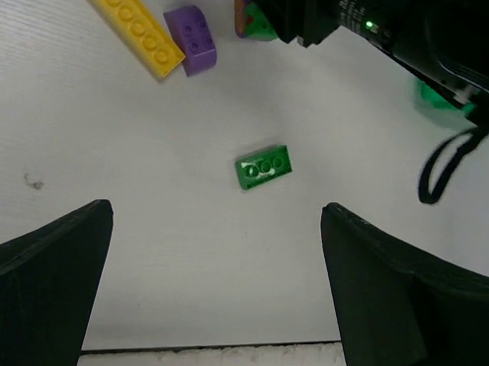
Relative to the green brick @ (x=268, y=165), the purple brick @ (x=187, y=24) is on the left in the image.
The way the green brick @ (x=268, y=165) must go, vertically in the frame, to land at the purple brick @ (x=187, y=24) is up.
